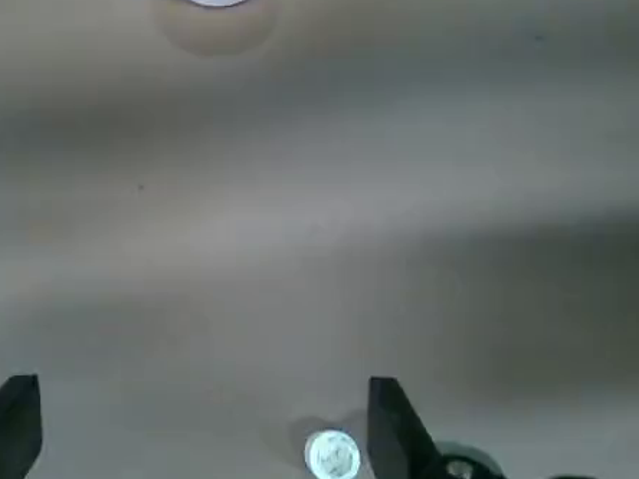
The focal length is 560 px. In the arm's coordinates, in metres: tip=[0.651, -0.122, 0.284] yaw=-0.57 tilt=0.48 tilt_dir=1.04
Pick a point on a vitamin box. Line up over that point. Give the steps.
Vitamin box: at (333, 458)
Going straight down, the gripper lands at: (240, 401)
Offset right in the picture ~ 0.062 m
Offset up in the picture ~ -0.036 m
Picture right, in the arm's axes = (cos(yaw), sin(yaw)) = (cos(-0.57), sin(-0.57)) = (0.842, -0.540)
Picture up, in the arm's axes = (-sin(yaw), cos(yaw)) = (0.540, 0.842)
Move = offset right * picture right + offset up * picture up = 0.062 * (0.842, -0.540) + (-0.036) * (0.540, 0.842) = (0.033, -0.064) m
Target = tip + move = (0.651, -0.122) + (0.033, -0.064) = (0.684, -0.186) m
Distance to move = sqrt(0.033**2 + (-0.064)**2) = 0.072 m
Lined up already (within 0.02 m)? 0.072 >= 0.02, so no
